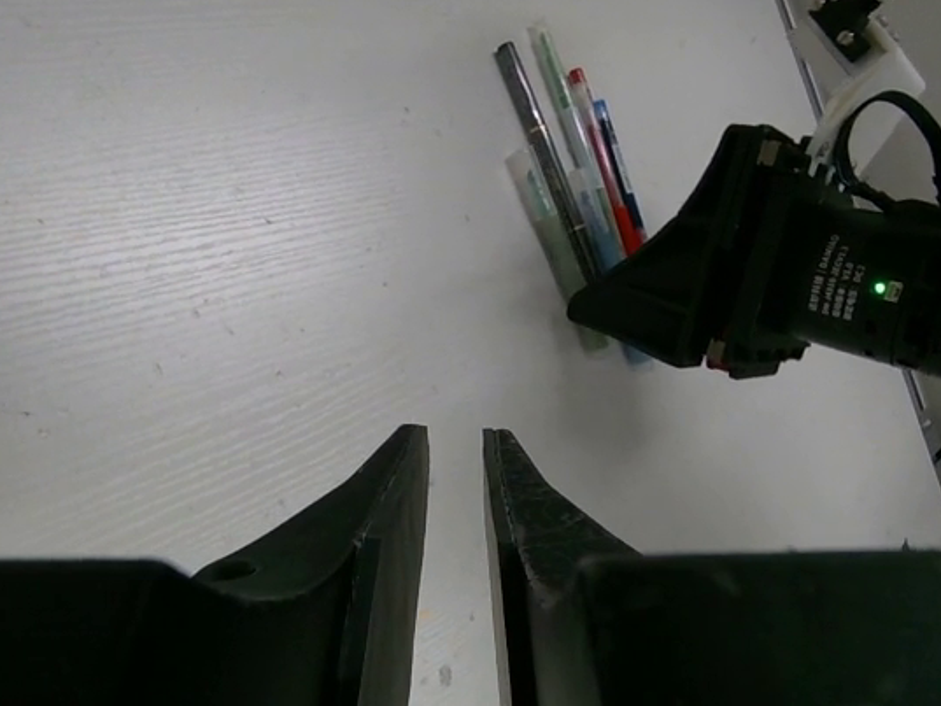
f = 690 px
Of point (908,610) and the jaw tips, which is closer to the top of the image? The jaw tips.
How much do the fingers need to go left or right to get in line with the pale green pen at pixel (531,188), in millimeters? Right by 34 mm.
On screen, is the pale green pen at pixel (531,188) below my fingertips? No.
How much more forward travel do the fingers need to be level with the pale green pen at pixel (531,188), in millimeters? 222 mm.
